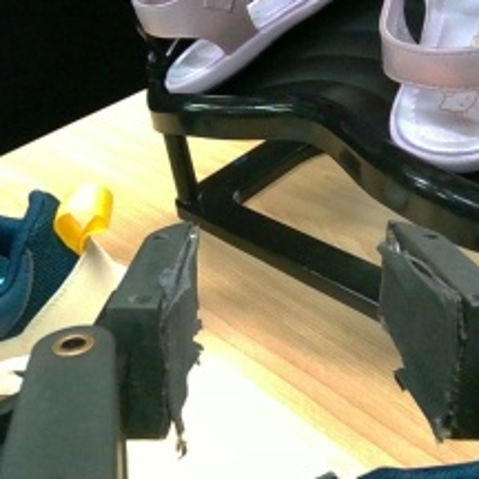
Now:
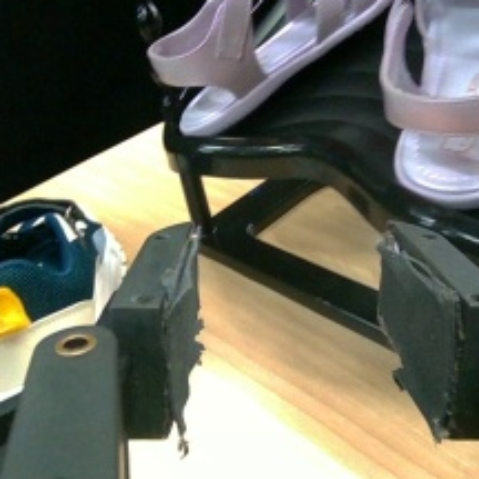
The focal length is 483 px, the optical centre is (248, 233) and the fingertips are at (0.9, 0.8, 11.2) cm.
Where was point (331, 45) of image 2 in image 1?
[327, 0]
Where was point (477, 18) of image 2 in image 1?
out of view
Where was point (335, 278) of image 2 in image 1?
[324, 248]
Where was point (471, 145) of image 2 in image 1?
[471, 105]
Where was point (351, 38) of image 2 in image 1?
out of view
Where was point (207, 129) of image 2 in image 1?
[194, 86]
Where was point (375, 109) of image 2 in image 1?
[370, 69]
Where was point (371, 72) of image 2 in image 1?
[367, 27]
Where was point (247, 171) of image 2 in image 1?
[234, 132]
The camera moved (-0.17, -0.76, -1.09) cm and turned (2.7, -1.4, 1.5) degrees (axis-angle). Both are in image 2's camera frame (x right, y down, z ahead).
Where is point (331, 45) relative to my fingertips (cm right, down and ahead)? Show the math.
In image 1: (327, 0)
Lens distortion: small
Without the rotation = (327, 0) rotated by (-2.7, 1.4, -1.5) degrees = (332, 24)
Parallax in y = 24 − 45 = -21 px
Pixels from centre = 24 − 233 = -209 px
Depth = (focal length × move down − pixels from centre × move ahead) ÷ parallax = (483 × (-0.76) − (-209) × (-1.09)) ÷ (-21) = (-367.08 − 227.81) ÷ (-21) = -594.89 ÷ (-21) = 28.3 cm
Right of the camera = (x − centre x) × depth ÷ focal length = (331 − 248) × 28.3 ÷ 483 = 4.9 cm
Down from the camera = (y − centre y) × depth ÷ focal length = (45 − 233) × 28.3 ÷ 483 = -11.0 cm
From the fingertips = (right, down, depth) − fingertips = (4.9, -11.0, 28.3) − (0.9, 0.8, 11.2) = (4.0, -11.8, 17.1) cm
Between the fingers? no
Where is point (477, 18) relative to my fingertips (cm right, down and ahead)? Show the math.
In image 1: out of view, so can't triangulate
Estimated depth ≈ 23.2 cm
Right of the camera = (x − centre x) × depth ÷ focal length = (477 − 248) × 23.2 ÷ 483 = 11.0 cm
Down from the camera = (y − centre y) × depth ÷ focal length = (18 − 233) × 23.2 ÷ 483 = -10.3 cm
From the fingertips = (right, down, depth) − fingertips = (11.0, -10.3, 23.2) − (0.9, 0.8, 11.2) = (10.1, -11.1, 12.0) cm
Between the fingers? no
